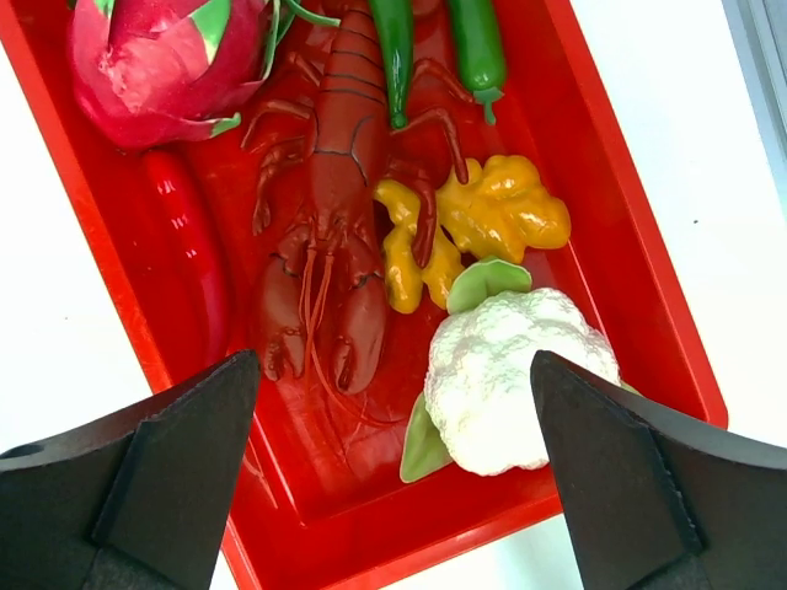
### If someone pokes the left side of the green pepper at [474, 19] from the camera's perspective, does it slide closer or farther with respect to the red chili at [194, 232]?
Farther.

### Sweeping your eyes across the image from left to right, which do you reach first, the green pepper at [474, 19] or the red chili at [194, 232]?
The red chili.

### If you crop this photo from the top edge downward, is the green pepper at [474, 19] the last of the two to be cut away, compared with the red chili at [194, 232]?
No.

